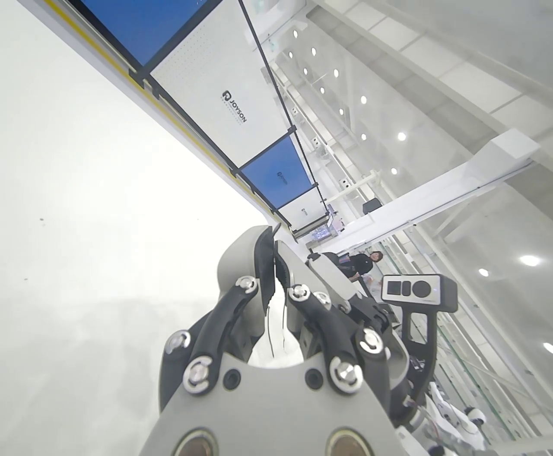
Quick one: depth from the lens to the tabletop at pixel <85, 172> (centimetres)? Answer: Seen from the camera, the tabletop at pixel <85, 172> lies at a depth of 19.9 centimetres.
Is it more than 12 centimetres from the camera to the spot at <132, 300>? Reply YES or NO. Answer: YES
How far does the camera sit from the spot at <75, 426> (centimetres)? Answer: The z-distance from the camera to the spot at <75, 426> is 10.7 centimetres.
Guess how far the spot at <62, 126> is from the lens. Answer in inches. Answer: The depth of the spot at <62, 126> is 7.7 inches.
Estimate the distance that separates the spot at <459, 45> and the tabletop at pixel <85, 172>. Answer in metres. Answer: Going straight from the spot at <459, 45> to the tabletop at pixel <85, 172> covers 4.212 metres.
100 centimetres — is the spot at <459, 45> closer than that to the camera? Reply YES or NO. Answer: NO
